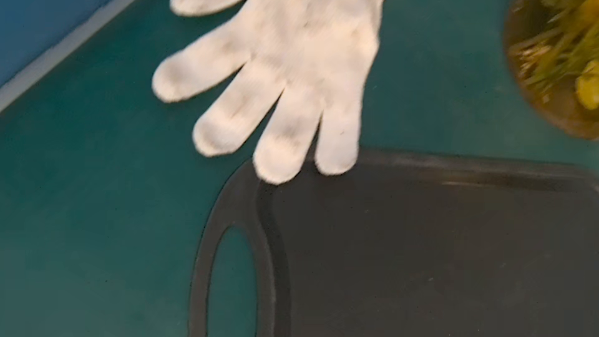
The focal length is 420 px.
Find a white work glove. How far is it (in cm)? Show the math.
Position in the image: (289, 44)
Opposite edges: (170, 7), (374, 59)
Size in the image = sqrt((374 - 170)^2 + (59 - 7)^2) = 211 px
Real size ≈ 13.8 cm
Distance from the camera = focal length * real size / size in the image = 420 * 13.8 / 211 = 27.5 cm
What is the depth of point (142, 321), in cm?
23.7
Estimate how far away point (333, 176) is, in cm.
27.5
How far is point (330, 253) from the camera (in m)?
0.265
